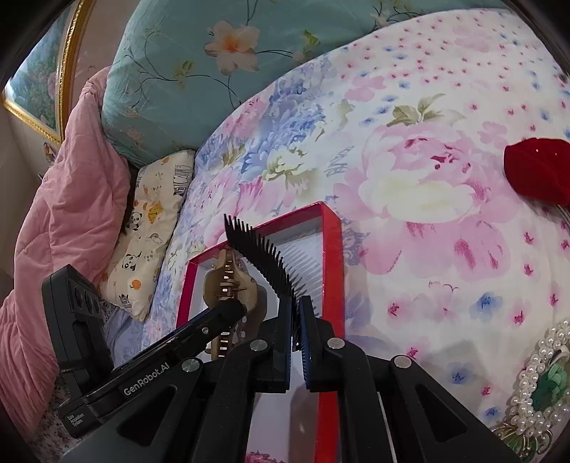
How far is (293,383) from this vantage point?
0.453 ft

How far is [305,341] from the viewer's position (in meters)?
0.085

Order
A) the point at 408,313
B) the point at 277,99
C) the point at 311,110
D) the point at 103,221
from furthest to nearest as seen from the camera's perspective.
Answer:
the point at 103,221 > the point at 277,99 > the point at 311,110 > the point at 408,313

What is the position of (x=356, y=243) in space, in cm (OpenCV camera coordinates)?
(4.7, 0.0, 15.1)

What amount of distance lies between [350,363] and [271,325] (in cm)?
4.4

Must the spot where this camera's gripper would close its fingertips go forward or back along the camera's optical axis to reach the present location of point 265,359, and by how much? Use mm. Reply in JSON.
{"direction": "back", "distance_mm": 55}

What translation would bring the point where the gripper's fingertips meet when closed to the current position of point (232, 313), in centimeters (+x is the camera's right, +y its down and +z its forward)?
(-4.3, 1.4, 2.2)

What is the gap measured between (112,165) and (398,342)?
2.401 feet

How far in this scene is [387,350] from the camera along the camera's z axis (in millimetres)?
110

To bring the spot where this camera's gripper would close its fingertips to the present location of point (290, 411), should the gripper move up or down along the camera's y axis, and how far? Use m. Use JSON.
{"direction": "down", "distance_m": 0.089}

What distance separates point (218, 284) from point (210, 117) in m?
0.387

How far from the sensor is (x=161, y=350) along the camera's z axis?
90 millimetres

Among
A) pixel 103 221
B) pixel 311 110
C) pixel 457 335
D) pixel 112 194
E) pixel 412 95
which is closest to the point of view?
pixel 457 335

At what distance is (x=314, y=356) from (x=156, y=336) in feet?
1.314

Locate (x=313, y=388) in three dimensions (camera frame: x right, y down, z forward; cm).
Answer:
(0.8, 5.1, 6.5)

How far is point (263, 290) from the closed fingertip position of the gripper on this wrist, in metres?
0.068

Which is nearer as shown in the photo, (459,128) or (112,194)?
(459,128)

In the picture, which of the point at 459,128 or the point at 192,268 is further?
the point at 192,268

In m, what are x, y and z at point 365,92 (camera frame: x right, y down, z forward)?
(0.088, -0.175, 0.199)

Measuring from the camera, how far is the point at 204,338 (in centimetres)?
12.3

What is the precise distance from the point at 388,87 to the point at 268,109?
187mm

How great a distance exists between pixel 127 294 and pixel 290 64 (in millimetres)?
566

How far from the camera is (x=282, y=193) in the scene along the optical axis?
0.229 meters

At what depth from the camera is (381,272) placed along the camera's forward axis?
0.427ft

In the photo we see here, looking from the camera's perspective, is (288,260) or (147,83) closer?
(288,260)

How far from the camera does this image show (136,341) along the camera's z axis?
0.411 metres

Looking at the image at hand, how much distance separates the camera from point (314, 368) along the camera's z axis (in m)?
0.069
